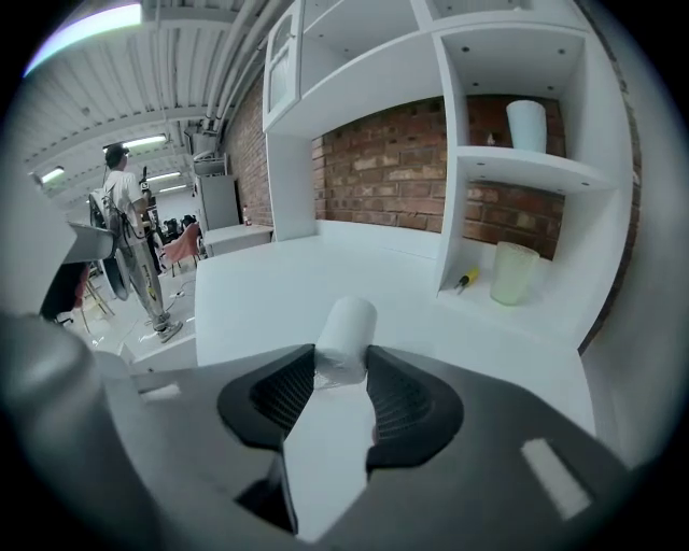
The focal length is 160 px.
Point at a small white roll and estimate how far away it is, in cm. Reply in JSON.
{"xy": [346, 337], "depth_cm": 10.1}
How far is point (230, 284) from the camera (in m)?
0.354
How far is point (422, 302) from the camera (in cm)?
26.2
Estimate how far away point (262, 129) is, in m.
1.154
